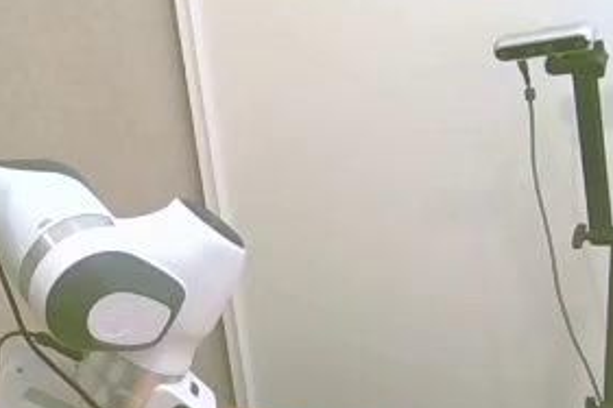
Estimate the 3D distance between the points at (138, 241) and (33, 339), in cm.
15.5
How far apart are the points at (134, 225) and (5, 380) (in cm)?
18.7
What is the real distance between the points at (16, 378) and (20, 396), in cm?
1.7
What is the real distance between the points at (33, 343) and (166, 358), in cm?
11.9
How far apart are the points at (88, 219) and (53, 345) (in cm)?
14.3
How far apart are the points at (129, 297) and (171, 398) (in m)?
0.126
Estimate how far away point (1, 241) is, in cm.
67.2
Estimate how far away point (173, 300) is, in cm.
65.1
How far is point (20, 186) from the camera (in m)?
0.672
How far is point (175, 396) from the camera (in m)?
0.720
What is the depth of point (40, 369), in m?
0.721
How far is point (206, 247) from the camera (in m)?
0.672
